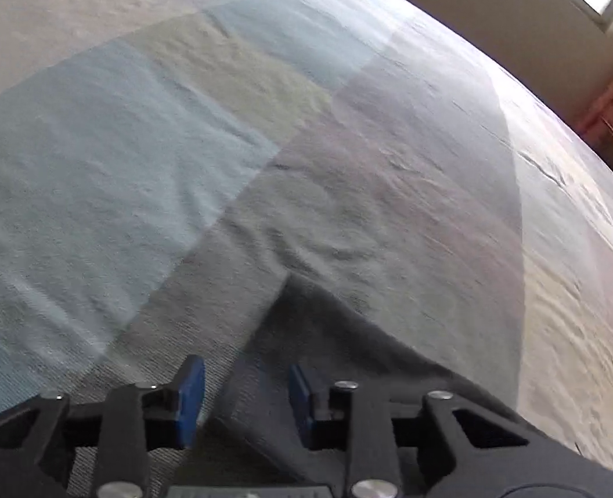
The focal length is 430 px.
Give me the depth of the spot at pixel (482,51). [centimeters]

195.5

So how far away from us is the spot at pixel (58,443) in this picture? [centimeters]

7.0

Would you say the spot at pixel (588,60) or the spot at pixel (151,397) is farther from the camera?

spot at pixel (588,60)

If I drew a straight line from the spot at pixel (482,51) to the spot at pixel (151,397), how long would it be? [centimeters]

235.4

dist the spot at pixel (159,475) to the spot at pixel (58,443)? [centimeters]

8.2

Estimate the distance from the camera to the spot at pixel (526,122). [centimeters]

76.7

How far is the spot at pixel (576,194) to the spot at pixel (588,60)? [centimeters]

176.1

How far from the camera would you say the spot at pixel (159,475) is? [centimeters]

13.8

